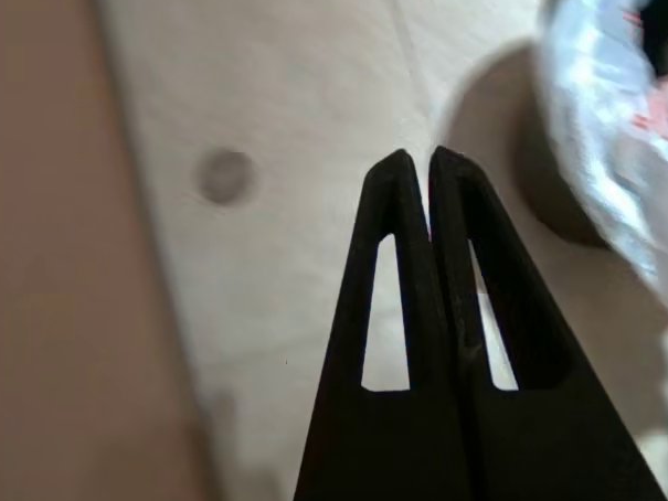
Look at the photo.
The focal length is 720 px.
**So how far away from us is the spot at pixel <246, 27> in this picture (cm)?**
roughly 79.1 centimeters

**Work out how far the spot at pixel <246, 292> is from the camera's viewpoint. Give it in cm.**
roughly 72.9 centimeters

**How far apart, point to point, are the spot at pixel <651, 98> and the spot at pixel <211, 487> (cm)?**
roughly 48.6 centimeters

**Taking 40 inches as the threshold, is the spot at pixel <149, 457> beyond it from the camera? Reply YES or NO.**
NO

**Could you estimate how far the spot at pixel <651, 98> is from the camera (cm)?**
roughly 39.8 centimeters

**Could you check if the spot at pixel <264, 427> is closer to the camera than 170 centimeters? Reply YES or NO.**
YES

